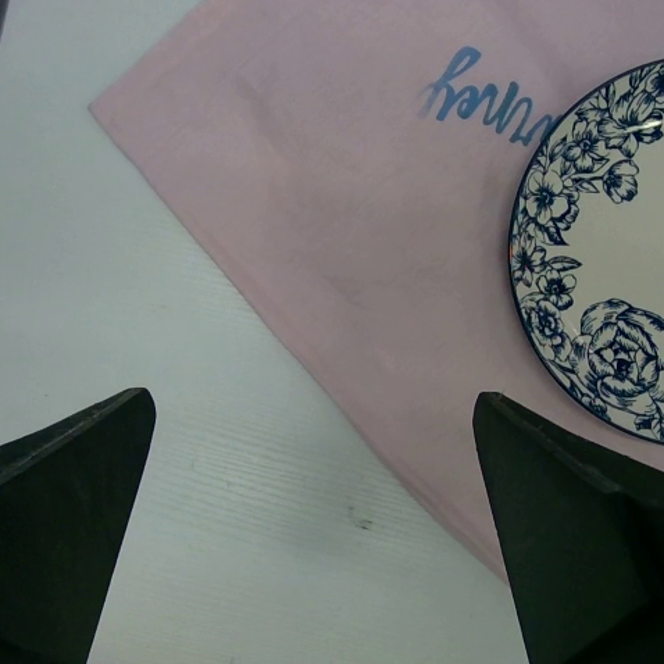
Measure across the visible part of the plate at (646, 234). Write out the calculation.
Real size ≈ 20.7 cm
Edges: (646, 64), (646, 439)
Apparent size = 439 - 64 = 375 px
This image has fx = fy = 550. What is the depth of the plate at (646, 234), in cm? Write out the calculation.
Depth = focal length × real size / apparent size = 550 × 20.7 / 375 = 30.4 cm
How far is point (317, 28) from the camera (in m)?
0.320
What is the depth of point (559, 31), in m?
0.315
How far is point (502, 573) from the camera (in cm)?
31.6
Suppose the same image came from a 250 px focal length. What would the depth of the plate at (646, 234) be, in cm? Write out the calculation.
Depth = focal length × real size / apparent size = 250 × 20.7 / 375 = 13.8 cm
